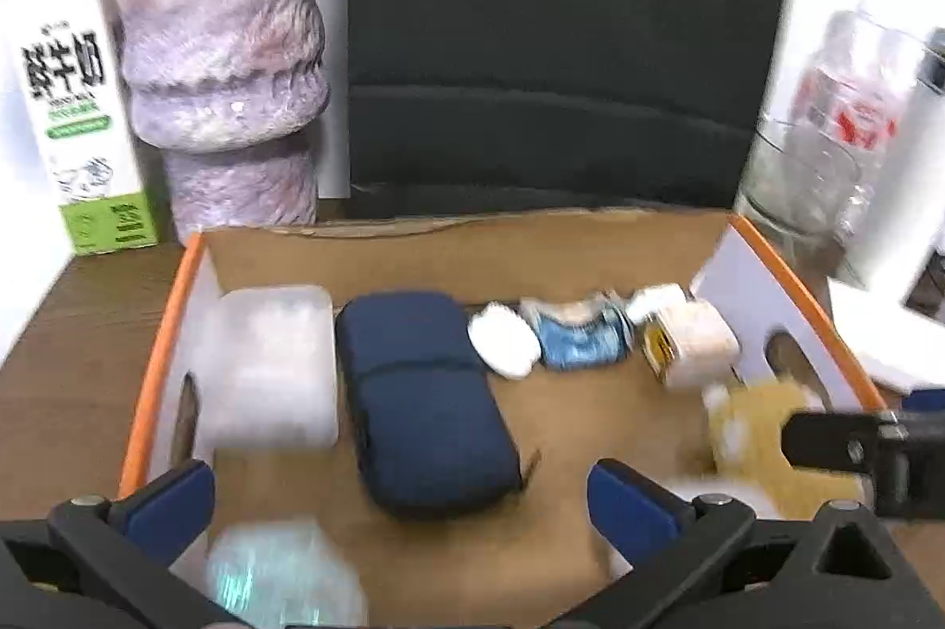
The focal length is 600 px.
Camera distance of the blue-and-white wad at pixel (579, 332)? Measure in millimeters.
324 millimeters
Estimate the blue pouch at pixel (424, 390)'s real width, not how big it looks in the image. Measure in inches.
2.7 inches
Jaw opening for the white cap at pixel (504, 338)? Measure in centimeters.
4.2 centimeters
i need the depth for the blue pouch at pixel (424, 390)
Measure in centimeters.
27.4 centimeters
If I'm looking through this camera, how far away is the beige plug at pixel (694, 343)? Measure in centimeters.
29.6 centimeters
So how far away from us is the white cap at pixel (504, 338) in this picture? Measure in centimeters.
31.1 centimeters
